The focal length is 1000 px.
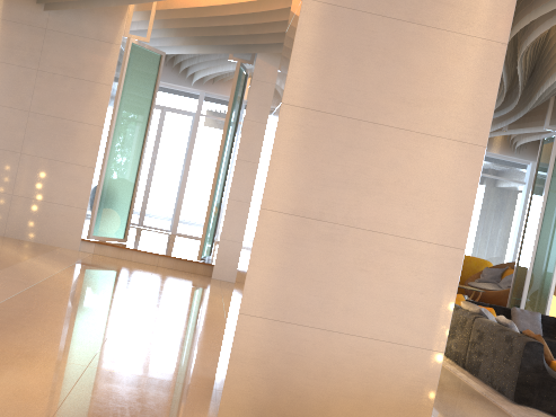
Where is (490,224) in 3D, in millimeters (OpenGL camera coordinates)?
(5016, -388, -23498)

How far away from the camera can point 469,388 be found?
359 inches

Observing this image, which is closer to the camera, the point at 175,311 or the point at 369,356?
the point at 369,356

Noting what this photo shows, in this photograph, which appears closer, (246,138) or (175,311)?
(175,311)

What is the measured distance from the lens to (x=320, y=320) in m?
5.86

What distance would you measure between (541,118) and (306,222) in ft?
40.5

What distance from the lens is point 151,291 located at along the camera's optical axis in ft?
39.1

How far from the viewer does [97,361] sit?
6.86 metres

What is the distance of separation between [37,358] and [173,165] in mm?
16567

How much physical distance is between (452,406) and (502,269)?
1199 cm

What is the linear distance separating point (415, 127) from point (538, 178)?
11.4m

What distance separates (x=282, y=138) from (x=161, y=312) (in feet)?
15.4

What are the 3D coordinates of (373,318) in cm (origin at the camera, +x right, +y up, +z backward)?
(57, -65, -589)

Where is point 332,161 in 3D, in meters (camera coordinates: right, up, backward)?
(0.32, 0.27, -5.85)

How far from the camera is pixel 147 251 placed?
15604 millimetres

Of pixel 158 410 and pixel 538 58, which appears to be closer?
pixel 158 410

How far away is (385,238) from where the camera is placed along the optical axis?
588cm

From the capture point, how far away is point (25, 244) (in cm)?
1489

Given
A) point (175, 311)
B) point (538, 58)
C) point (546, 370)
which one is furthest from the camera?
point (538, 58)

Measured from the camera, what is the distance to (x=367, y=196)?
231 inches

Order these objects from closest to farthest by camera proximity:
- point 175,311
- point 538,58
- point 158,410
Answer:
1. point 158,410
2. point 175,311
3. point 538,58

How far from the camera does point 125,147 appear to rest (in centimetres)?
1601

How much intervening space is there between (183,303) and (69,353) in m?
4.35
